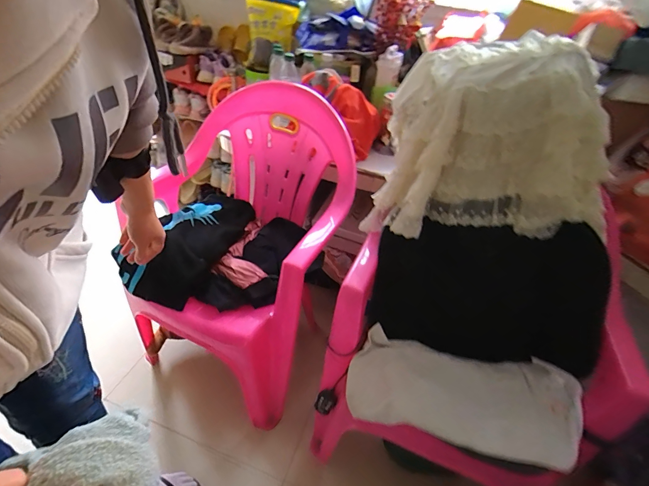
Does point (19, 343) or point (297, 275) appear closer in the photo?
point (19, 343)

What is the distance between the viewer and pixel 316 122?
887 mm

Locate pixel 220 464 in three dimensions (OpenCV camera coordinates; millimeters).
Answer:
(-282, 598, 897)

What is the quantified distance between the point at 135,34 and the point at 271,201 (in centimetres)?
81.7

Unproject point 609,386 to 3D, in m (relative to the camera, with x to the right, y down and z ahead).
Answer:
(0.500, 0.253, 0.584)

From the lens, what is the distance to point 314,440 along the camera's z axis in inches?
37.56

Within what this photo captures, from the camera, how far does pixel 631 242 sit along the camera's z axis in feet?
2.383

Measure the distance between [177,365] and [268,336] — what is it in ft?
1.450

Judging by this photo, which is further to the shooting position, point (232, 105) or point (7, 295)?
point (232, 105)

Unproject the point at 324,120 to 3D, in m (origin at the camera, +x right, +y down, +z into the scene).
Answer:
(0.001, -0.321, 0.871)

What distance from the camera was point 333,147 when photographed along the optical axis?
2.880 feet

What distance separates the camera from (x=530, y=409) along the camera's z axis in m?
0.628

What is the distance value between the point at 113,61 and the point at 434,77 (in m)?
0.581

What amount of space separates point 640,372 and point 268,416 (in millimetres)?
840

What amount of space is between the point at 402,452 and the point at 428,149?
81.1cm

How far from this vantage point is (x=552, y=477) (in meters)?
0.570

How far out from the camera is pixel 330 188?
1084mm

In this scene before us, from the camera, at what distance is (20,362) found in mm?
238

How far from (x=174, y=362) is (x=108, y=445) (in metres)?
0.859

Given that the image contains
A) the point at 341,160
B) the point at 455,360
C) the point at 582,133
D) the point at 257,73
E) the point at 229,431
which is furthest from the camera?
the point at 257,73

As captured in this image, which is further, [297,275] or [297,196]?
[297,196]

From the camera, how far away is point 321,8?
3.794ft

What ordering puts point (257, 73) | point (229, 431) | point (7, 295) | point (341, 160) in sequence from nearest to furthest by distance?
point (7, 295), point (341, 160), point (229, 431), point (257, 73)
